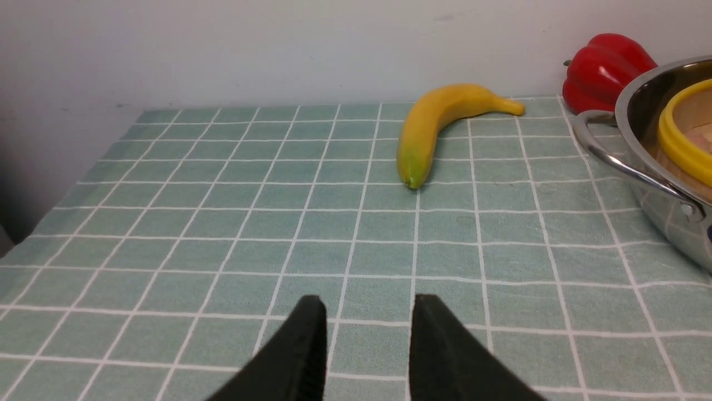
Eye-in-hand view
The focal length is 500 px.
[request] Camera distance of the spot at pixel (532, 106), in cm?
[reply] Approximately 52.6 cm
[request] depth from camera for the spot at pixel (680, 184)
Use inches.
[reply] Approximately 11.4 in
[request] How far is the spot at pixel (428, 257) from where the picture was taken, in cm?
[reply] Approximately 36.1 cm
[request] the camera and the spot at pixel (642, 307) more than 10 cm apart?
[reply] Yes
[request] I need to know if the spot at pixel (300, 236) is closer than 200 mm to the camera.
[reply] No
